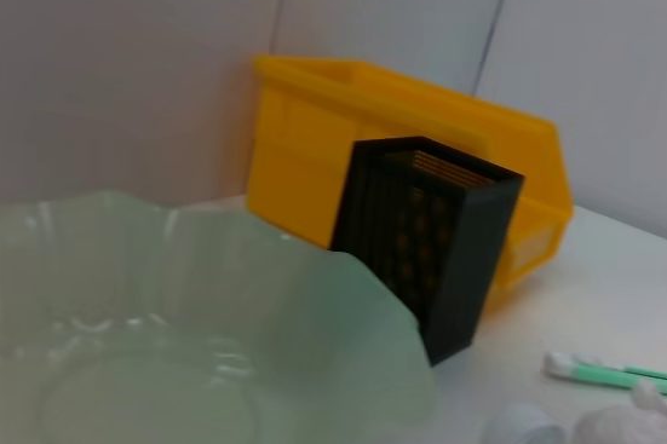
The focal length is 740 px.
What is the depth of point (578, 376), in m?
0.431
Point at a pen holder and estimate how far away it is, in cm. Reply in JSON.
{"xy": [425, 247], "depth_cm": 37.6}
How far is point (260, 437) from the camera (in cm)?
31.9
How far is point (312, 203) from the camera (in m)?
0.530
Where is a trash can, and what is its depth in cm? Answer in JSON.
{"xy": [311, 149], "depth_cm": 51.8}
